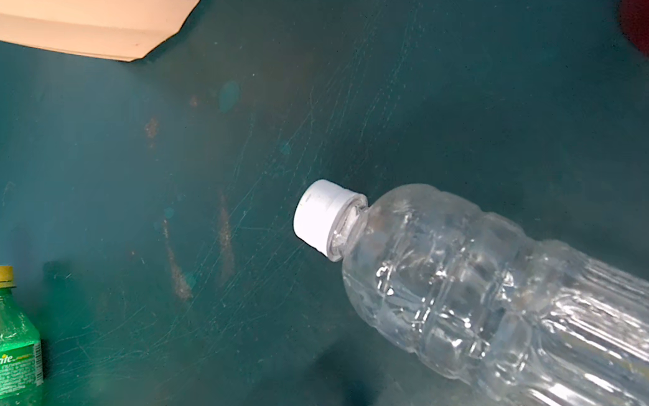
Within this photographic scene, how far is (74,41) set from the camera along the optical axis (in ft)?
0.770

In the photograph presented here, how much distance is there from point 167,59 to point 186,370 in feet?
0.657

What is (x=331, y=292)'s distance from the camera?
233mm

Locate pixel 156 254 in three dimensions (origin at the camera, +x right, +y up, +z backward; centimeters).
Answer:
(-11.9, -3.4, -28.3)

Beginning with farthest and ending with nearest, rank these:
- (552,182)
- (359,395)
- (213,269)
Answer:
(213,269), (359,395), (552,182)

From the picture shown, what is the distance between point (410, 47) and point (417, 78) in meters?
0.016

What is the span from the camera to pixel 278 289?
0.246 metres

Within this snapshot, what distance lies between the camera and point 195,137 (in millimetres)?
274

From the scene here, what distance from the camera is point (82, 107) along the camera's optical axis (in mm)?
319

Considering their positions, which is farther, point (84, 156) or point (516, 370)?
point (84, 156)

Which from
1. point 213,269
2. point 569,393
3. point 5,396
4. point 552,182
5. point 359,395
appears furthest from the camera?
point 5,396

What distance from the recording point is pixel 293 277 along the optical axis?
24.2 cm

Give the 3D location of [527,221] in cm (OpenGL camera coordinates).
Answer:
(9.0, -0.8, -19.8)

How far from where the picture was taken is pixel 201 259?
268 mm

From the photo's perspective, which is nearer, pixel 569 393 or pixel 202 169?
pixel 569 393

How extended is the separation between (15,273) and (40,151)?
4.15 inches

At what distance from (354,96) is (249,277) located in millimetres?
118

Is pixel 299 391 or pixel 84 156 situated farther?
pixel 84 156

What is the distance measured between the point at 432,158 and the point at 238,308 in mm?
142

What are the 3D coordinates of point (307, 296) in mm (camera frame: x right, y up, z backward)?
(-11, -50, -239)

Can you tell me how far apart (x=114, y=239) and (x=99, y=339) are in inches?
2.89

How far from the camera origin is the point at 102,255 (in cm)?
30.5

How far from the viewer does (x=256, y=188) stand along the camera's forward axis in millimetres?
254
